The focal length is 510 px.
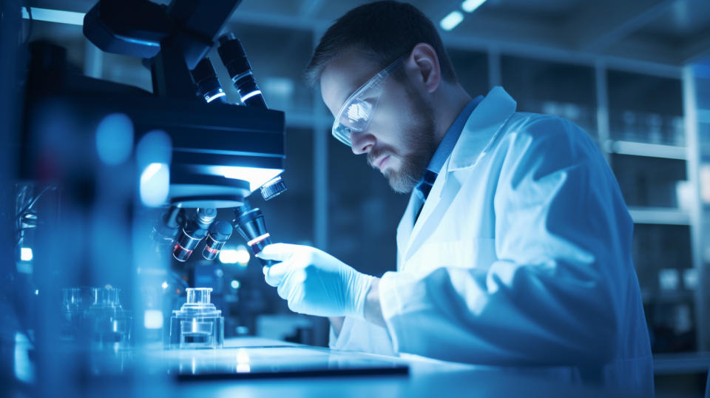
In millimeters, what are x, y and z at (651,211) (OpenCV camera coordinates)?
(2525, 110, 4355)

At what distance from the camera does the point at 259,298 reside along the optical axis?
344 centimetres

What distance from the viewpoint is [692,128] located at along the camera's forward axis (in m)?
4.59

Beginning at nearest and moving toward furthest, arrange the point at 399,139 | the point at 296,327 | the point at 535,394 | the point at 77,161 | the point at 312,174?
the point at 535,394
the point at 77,161
the point at 399,139
the point at 296,327
the point at 312,174

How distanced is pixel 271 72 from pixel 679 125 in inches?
144

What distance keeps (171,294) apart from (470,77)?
11.7ft

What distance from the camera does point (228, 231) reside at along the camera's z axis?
3.29ft

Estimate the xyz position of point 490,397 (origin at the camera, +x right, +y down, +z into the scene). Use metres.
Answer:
(0.14, 0.20, 0.51)

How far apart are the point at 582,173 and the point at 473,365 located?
0.43 meters

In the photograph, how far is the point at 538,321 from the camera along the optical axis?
0.85 meters

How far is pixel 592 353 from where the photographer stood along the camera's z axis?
2.82 ft

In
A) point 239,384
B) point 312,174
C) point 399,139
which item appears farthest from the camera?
point 312,174

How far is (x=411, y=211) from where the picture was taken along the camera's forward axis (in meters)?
1.72

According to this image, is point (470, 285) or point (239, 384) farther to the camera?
point (470, 285)

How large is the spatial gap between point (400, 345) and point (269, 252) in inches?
14.1

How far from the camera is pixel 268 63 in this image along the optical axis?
13.4 ft

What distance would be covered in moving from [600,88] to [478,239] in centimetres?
382

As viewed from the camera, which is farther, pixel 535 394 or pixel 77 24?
pixel 77 24

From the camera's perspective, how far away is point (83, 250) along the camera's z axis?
87 cm

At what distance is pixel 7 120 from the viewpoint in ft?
2.38

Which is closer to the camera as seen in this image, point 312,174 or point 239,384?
point 239,384

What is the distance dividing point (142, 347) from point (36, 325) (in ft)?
0.89

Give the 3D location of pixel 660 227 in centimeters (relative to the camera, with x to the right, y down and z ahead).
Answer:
(267, 25, 448)
